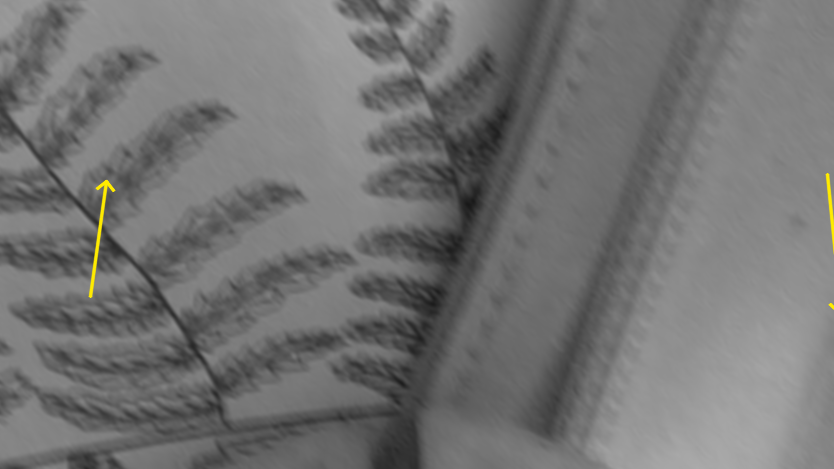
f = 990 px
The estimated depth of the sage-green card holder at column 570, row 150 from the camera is 0.091 m.
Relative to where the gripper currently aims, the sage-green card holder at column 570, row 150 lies 0.016 m to the right and 0.028 m up.
